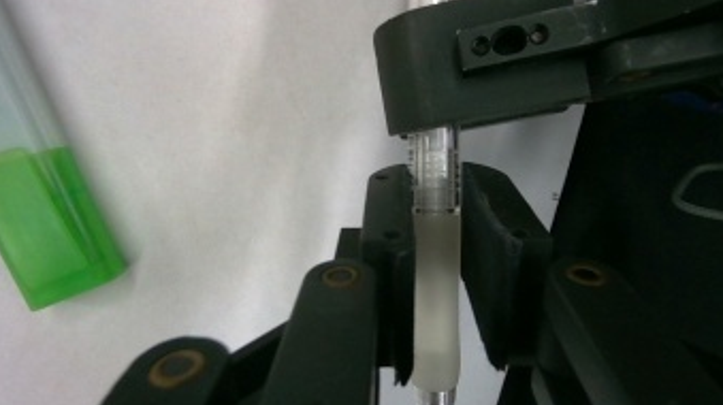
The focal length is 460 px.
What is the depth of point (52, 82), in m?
0.132
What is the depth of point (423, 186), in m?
0.087
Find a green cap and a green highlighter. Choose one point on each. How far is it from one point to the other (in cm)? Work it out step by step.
Green cap: pixel (24, 186), depth ≈ 12.0 cm
Green highlighter: pixel (9, 154), depth ≈ 11.9 cm
Offset across the image ≈ 0.9 cm
Depth offset = 12.0 - 11.9 = 0.1 cm
Straight-line distance = sqrt(offset across the image^2 + depth offset^2) = sqrt(0.9^2 + 0.1^2) = 0.9 cm
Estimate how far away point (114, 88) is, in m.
0.136
